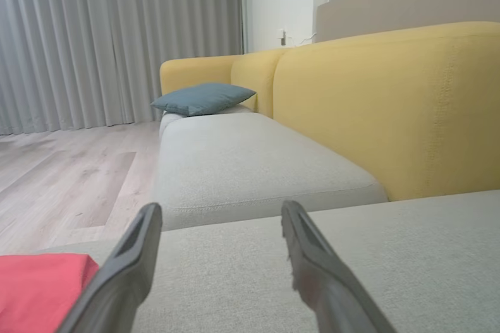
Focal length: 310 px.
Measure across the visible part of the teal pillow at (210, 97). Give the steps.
Actual span ≈ 63.3 cm
Endpoints: (152, 105), (255, 92)
Span in the image = √((255 - 152)² + (105 - 92)²) = 104 px
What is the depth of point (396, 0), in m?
1.111
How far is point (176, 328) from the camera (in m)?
0.304
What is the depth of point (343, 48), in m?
1.000
